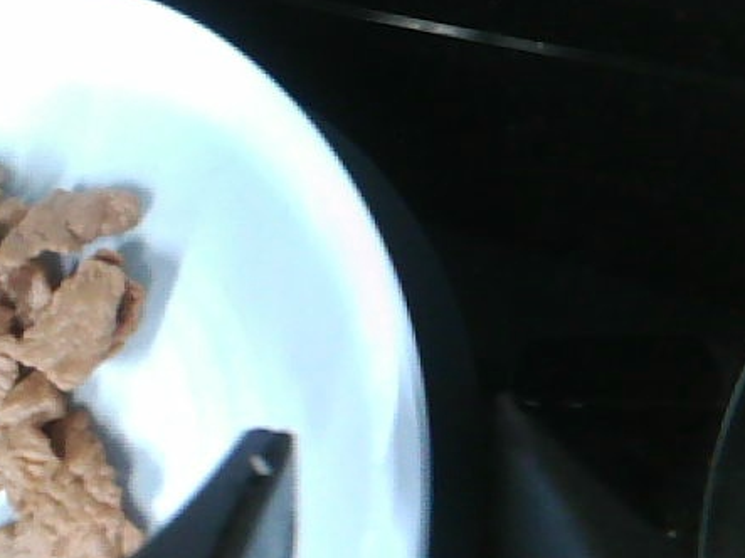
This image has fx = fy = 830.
Suppose a half-photo thumbnail must include the meat near column 68, row 219. Which half, left or right, should it show?
Options: left | right
-> left
If the camera turned toward the meat near column 68, row 219 and badly overshot, from which edge of the view would the meat near column 68, row 219 leave, left or right?
Options: right | left
-> right
